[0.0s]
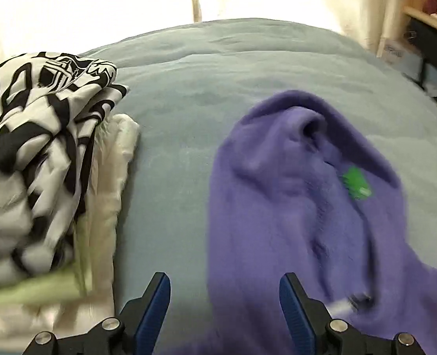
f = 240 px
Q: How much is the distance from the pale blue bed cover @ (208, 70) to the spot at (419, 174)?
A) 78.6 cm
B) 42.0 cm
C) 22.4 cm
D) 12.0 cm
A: B)
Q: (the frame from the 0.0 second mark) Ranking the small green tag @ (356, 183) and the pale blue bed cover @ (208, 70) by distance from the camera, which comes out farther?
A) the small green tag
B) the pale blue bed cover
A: B)
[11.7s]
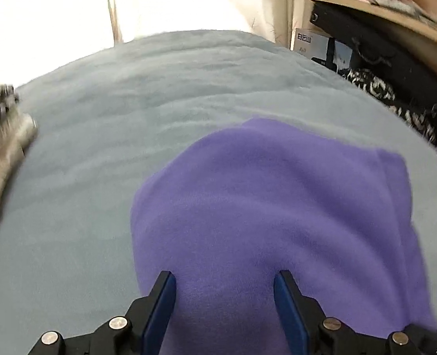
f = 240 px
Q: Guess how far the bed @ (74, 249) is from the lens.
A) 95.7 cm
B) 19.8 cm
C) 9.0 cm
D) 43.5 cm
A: B)
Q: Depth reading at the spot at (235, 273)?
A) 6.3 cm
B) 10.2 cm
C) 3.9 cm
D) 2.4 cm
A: B)
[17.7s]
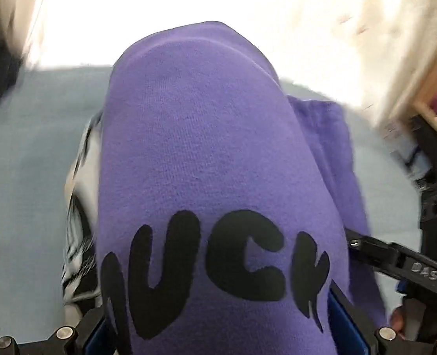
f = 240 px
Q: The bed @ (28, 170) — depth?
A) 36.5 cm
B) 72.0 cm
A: A)
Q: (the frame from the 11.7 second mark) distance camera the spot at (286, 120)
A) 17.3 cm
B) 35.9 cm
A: B)
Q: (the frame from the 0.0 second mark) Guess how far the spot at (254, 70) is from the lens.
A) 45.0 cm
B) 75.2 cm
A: A)
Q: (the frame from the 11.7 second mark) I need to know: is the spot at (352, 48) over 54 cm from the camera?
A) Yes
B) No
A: A)
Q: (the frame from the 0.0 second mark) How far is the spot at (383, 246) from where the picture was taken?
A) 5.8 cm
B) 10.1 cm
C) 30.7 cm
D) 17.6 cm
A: D)
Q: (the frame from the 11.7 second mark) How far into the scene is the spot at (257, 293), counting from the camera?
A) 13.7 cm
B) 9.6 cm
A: B)
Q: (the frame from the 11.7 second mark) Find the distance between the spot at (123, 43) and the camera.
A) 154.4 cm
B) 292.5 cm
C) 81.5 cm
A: C)
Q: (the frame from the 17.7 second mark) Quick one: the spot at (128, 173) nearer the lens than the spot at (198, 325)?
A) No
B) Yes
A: A)
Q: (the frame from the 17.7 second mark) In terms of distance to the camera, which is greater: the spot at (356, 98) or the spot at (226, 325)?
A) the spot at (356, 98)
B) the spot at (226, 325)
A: A)
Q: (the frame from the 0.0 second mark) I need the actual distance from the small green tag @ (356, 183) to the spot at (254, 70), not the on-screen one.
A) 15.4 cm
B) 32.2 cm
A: B)
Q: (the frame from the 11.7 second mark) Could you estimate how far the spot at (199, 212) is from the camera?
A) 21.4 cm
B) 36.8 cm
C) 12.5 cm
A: C)
